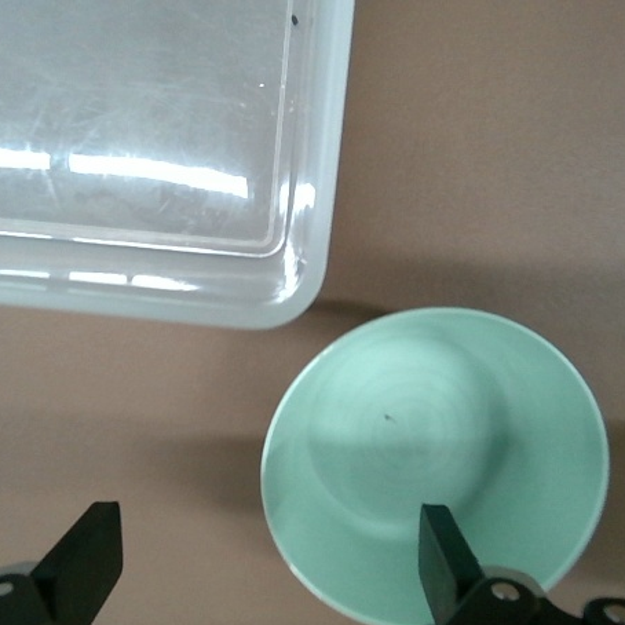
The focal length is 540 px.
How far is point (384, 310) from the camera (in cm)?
21.7
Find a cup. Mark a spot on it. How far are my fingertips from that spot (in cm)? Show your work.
Where the fingertips would meet: pixel (269, 538), depth ~ 16.4 cm
Cup: pixel (450, 406), depth ~ 22.2 cm
Forward = object depth - fingertip depth = 22.2 - 16.4 = 5.8 cm
Right of the fingertips ~ 7.2 cm
Down from the fingertips ~ -3.3 cm
Straight-line distance = sqrt(forward**2 + right**2 + down**2) = sqrt(5.8**2 + 7.2**2 + (-3.3)**2) = 9.8 cm
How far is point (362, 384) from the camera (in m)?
0.219
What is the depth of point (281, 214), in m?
0.209
